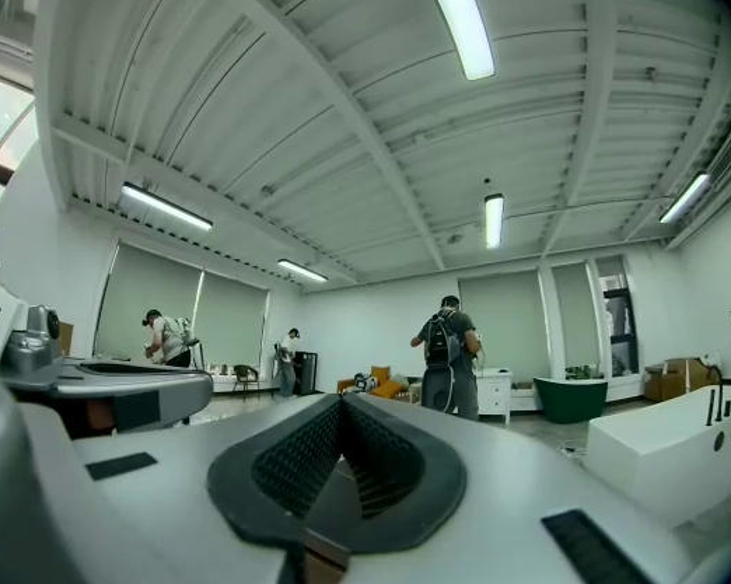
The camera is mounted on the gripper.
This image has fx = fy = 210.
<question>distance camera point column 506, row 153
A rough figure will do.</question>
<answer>1.6 m</answer>
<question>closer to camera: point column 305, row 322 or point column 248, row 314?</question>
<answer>point column 248, row 314</answer>
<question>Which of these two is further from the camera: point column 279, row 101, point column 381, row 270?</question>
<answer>point column 381, row 270</answer>
